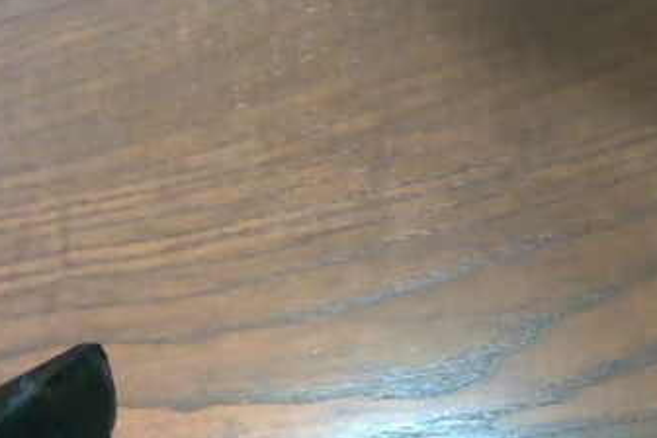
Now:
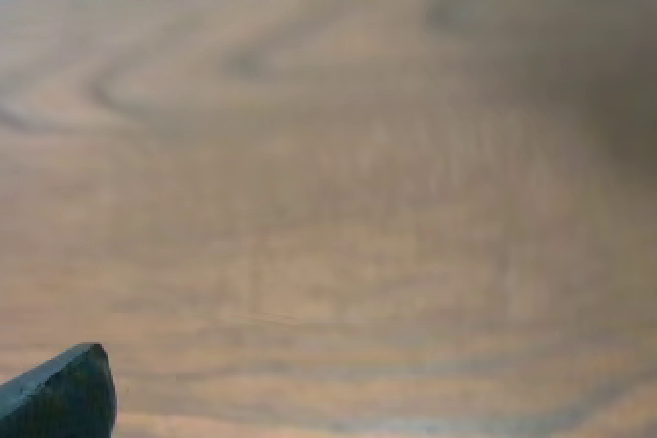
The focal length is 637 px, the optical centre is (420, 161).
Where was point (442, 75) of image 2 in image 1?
out of view
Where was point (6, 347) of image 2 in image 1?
out of view
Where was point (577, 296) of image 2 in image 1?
[482, 198]
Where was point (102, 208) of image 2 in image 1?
out of view
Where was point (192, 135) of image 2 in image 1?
out of view
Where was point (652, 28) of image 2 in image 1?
out of view
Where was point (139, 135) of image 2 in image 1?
out of view
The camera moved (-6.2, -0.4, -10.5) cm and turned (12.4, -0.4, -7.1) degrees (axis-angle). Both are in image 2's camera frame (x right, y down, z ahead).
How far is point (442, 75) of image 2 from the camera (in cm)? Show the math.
Match in image 1: out of view, so can't triangulate
Estimated depth ≈ 38.8 cm
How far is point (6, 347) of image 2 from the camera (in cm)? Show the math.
Match in image 1: out of view, so can't triangulate
Estimated depth ≈ 38.4 cm
